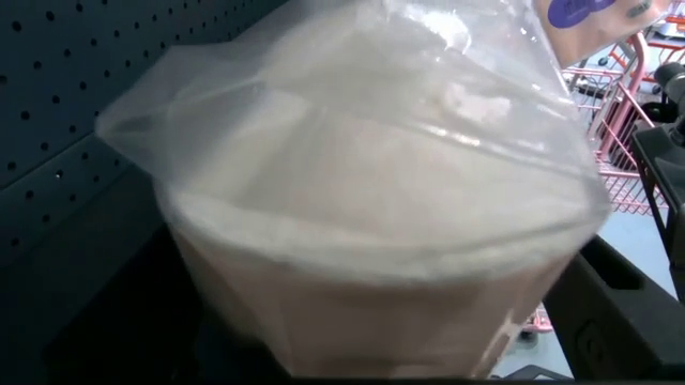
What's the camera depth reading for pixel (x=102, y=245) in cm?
27.3 cm
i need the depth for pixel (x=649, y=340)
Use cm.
6.5 cm
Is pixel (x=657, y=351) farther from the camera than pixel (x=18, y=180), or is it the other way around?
Pixel (x=18, y=180)
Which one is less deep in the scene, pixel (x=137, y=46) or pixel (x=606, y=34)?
Pixel (x=137, y=46)
